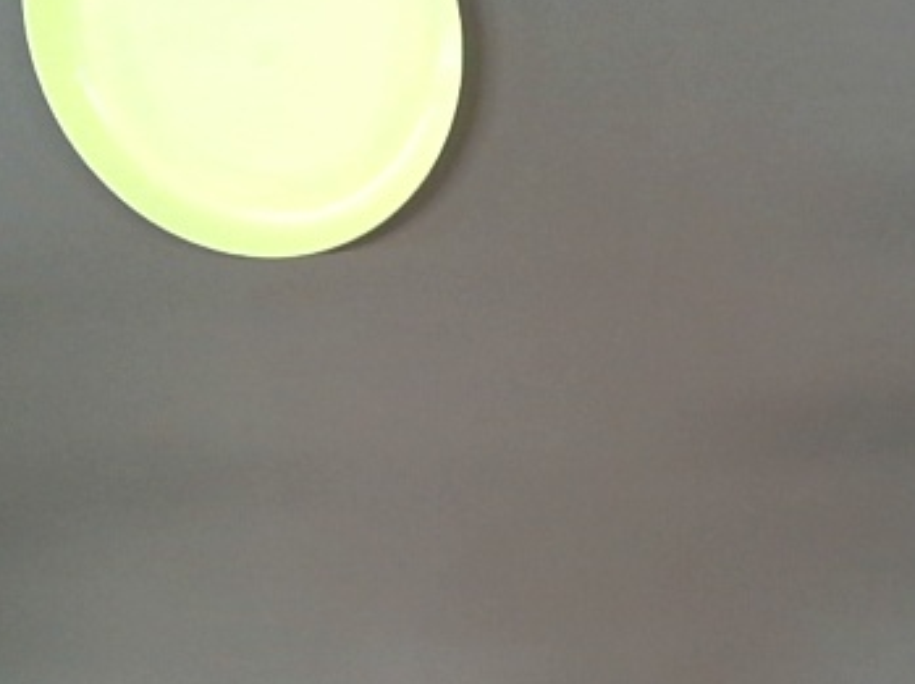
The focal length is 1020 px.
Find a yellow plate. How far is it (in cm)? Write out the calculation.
Pixel: (242, 45)
Edge pixels: (30, 57), (462, 57)
Apparent span = 462 - 30 = 432 px
True span ~ 18.6 cm
Distance = focal length * true span / apparent span = 1020 * 18.6 / 432 = 43.9 cm
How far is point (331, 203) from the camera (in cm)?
47.2
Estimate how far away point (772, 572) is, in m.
0.571
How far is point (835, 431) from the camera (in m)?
0.532
